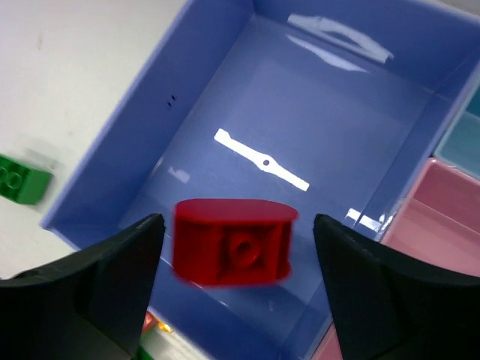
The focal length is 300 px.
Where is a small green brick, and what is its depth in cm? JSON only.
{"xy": [24, 184], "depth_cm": 24.5}
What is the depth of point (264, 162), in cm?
23.1
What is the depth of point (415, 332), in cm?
6.4
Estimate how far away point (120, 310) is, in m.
0.098
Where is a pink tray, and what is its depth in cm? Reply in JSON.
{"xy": [436, 226], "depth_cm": 20.2}
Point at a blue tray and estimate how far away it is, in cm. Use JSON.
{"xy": [310, 105], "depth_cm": 23.2}
